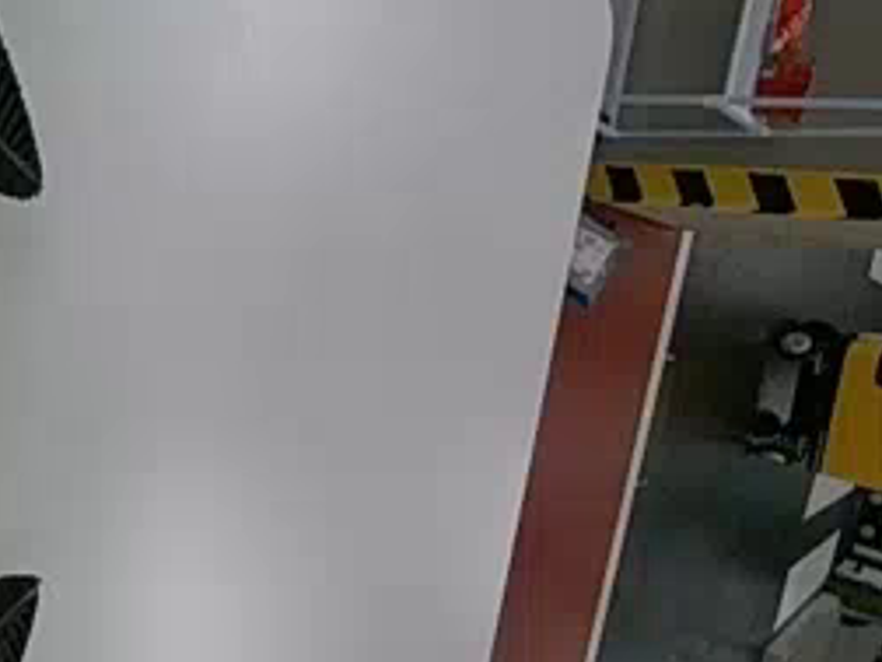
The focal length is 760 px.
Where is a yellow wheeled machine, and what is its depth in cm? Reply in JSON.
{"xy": [852, 394], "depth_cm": 373.6}
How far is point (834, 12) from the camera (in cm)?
173.0
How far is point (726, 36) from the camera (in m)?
1.862
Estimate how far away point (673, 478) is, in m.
3.304
